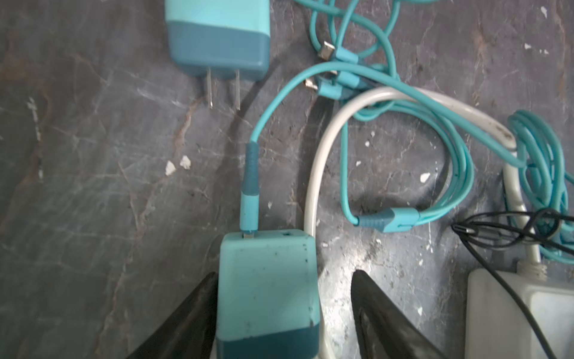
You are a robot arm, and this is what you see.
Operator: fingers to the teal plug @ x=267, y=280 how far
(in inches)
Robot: 0.9
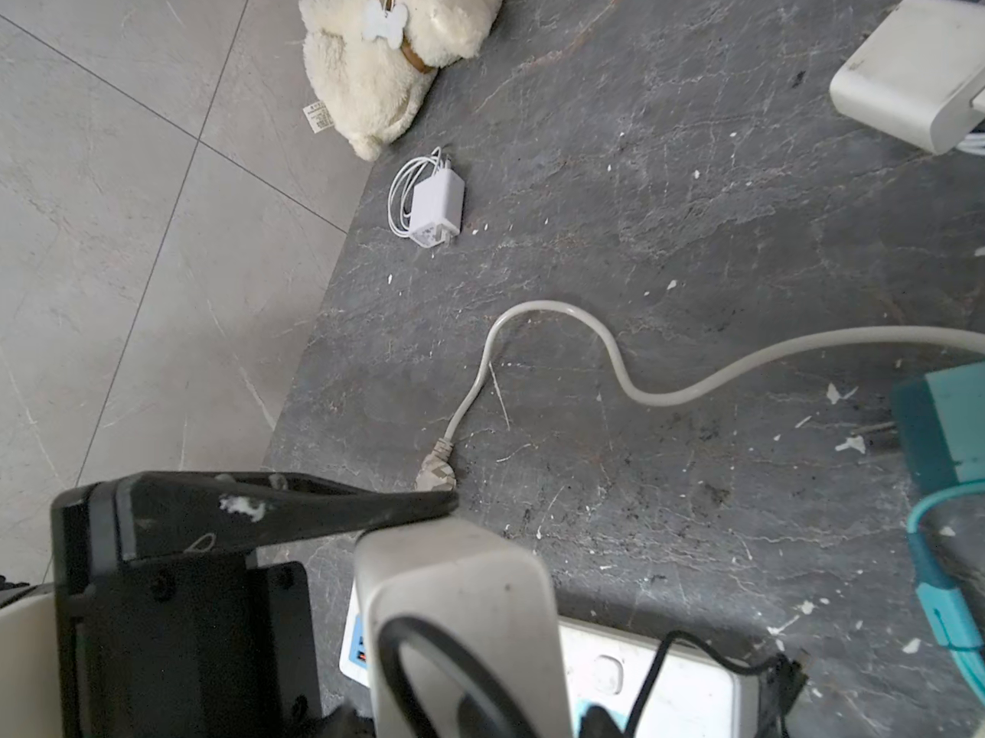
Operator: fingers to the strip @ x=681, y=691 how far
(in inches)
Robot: 7.0
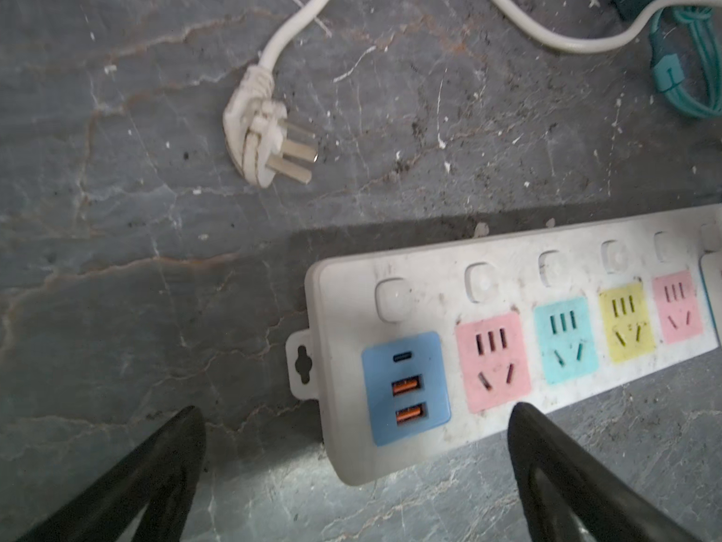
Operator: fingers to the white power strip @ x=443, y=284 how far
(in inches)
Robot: 2.5
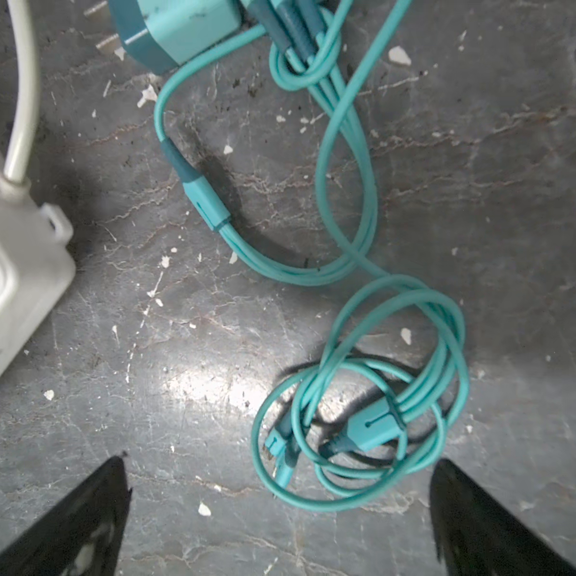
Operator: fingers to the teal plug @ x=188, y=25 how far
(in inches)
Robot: 5.7
